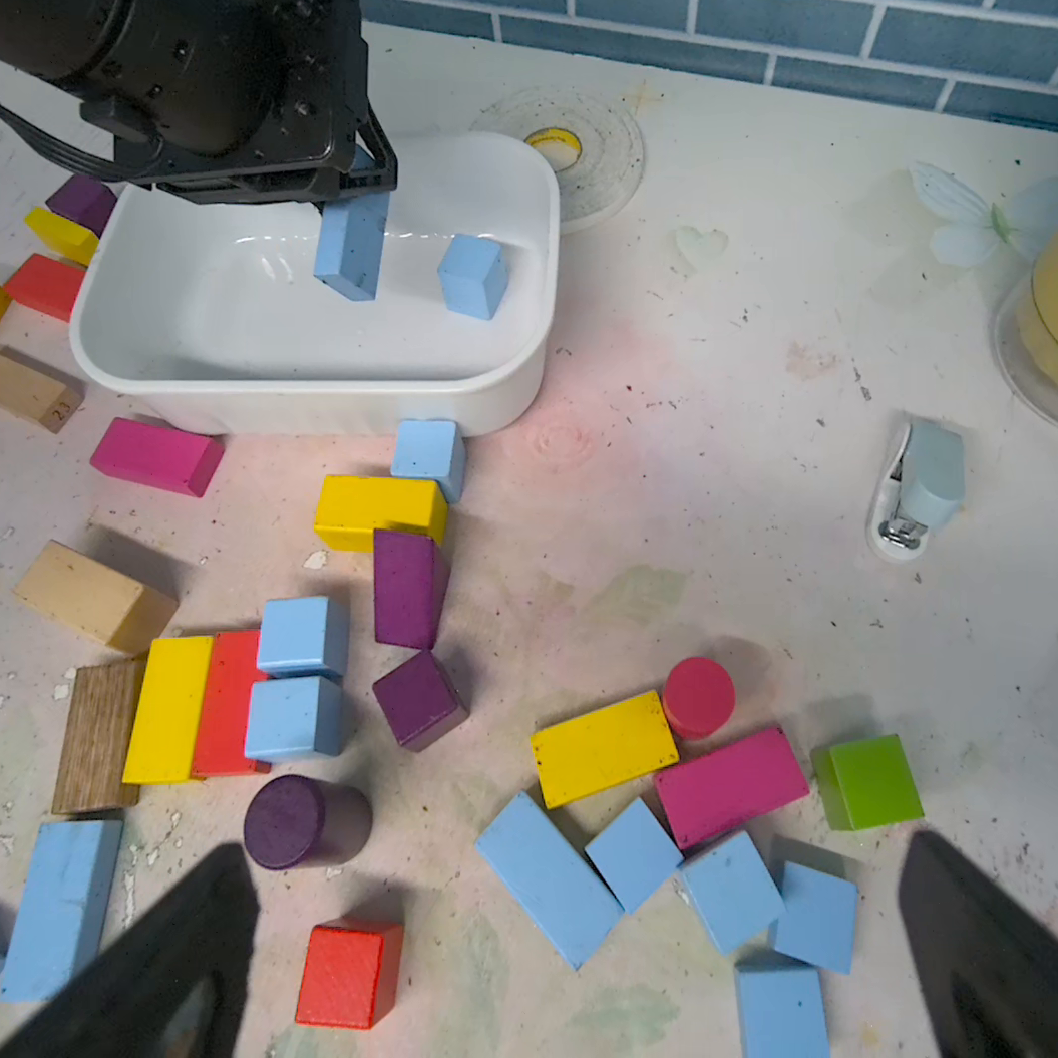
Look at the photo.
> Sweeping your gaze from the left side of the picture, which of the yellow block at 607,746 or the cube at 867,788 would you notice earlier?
the yellow block
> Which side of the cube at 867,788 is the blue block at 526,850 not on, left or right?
right
